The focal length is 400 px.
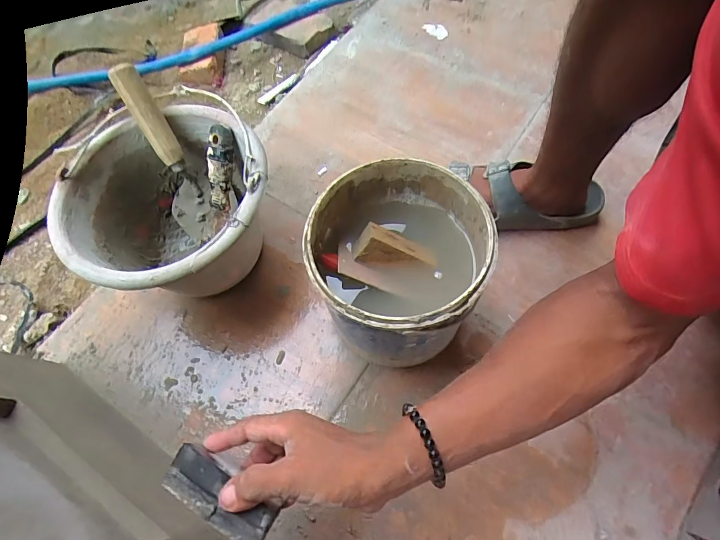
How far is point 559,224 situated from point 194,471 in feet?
1.728

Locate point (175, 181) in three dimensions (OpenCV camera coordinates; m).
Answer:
(-0.265, -0.127, 0.583)

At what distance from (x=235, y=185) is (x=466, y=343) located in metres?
0.388

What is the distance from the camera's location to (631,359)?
12.08 inches

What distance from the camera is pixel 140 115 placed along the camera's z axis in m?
0.488

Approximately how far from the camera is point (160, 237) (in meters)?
0.594

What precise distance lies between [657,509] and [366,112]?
2.170 ft

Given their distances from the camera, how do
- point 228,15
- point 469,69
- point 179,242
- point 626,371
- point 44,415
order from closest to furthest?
point 626,371 < point 44,415 < point 179,242 < point 469,69 < point 228,15

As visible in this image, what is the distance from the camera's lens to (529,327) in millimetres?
322

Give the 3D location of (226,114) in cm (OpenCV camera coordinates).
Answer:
(-16.6, -19.3, 50.3)

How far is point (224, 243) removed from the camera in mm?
423

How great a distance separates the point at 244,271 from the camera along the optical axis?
1.775 ft

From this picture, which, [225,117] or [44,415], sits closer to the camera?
[44,415]

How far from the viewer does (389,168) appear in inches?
16.91

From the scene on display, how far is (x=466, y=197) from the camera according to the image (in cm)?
41.6

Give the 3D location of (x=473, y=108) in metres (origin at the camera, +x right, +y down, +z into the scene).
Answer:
(0.188, -0.268, 0.673)

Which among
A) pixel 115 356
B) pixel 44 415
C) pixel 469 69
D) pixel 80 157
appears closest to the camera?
pixel 44 415

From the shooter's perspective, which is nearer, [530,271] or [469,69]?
[530,271]

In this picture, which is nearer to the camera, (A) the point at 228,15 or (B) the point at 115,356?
(B) the point at 115,356

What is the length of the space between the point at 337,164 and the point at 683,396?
21.80 inches

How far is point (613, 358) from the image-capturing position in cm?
30.5

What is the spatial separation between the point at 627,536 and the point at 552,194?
1.268 feet

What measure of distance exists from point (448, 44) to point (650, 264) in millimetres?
625
